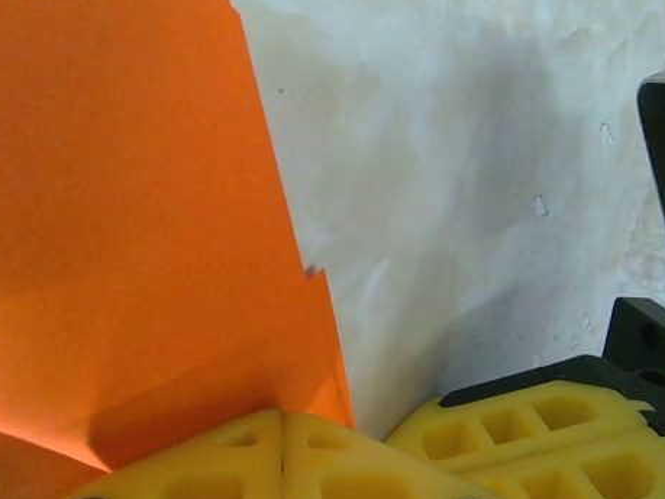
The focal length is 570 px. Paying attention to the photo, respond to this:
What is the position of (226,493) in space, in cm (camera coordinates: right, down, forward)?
(-1.4, 3.1, 7.3)

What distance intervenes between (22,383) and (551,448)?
9.4 centimetres

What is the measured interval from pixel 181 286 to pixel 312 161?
0.099 feet

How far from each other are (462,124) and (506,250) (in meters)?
0.05

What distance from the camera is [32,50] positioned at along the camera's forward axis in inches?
2.01

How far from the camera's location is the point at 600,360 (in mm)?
133

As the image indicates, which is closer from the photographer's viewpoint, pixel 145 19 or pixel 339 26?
pixel 145 19

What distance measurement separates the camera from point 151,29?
0.06 metres

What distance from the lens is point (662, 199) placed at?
12.6 centimetres

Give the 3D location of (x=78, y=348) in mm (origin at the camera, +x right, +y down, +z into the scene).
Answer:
(-29, 11, 62)

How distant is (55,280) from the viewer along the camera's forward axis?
0.06m

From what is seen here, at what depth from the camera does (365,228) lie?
105mm

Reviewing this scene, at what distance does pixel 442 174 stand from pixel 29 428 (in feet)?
0.30

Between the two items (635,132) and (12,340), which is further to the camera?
(635,132)

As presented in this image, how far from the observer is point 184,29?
0.06m

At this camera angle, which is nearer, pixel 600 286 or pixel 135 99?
pixel 135 99

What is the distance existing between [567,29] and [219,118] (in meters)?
0.12

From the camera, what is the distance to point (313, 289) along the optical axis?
95 mm

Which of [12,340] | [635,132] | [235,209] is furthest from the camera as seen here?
[635,132]

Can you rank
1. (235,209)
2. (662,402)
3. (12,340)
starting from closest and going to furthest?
(12,340), (235,209), (662,402)

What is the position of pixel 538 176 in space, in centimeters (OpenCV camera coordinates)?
(5.6, -2.0, 16.1)

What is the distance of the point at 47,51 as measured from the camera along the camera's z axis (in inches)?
2.06

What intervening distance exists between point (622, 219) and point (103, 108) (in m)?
0.23
